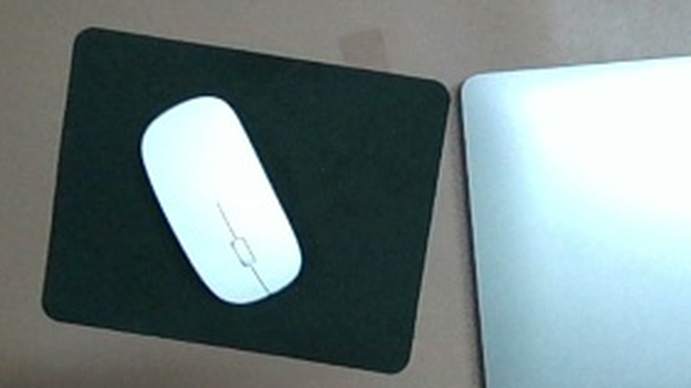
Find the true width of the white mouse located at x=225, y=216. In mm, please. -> About 56 mm.
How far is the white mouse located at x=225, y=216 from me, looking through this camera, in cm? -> About 50.3 cm.
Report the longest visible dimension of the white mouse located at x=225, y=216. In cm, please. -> About 11.0 cm.
